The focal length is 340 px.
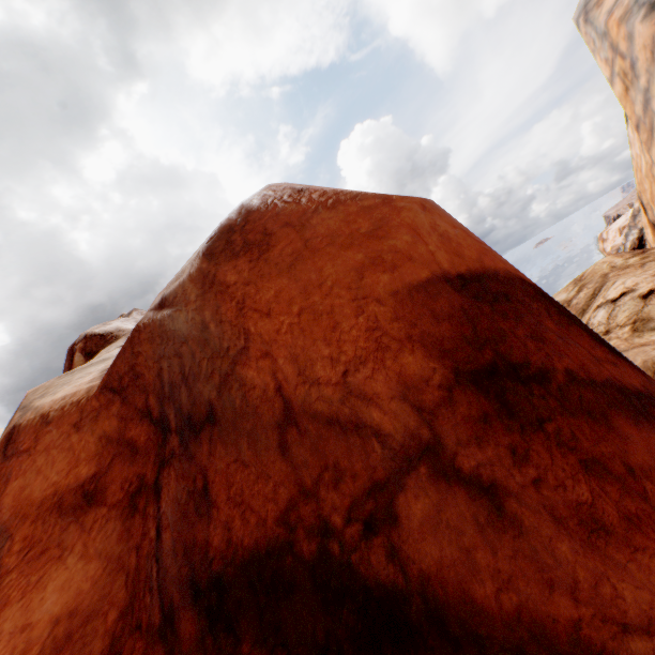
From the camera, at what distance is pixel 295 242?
212 centimetres

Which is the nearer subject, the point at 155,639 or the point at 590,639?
the point at 590,639

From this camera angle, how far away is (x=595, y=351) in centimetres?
155

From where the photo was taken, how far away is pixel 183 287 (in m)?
2.62

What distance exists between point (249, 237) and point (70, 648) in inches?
148

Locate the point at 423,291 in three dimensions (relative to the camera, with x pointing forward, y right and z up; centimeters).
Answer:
(166, 46, 18)

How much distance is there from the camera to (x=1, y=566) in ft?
11.1

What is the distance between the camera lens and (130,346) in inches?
134

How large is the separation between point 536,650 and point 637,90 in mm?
9798

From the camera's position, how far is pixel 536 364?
1.41m

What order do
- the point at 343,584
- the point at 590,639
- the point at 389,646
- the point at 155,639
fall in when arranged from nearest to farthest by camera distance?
the point at 590,639
the point at 389,646
the point at 343,584
the point at 155,639

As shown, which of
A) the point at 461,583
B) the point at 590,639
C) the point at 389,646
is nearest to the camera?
the point at 590,639

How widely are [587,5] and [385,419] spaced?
11769 mm

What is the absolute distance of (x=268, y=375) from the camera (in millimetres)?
2022

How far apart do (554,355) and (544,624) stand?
0.94 metres

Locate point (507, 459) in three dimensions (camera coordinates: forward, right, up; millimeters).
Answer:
(1258, 657, -478)

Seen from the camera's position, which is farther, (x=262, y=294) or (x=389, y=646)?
(x=262, y=294)

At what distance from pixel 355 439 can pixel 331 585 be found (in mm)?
665

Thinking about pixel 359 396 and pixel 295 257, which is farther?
pixel 295 257

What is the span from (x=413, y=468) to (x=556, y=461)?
1.68 ft

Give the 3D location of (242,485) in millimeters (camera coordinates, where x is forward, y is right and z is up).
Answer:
(2057, -507, -936)

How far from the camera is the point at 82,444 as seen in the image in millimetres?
3640

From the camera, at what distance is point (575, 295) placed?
47.3 feet
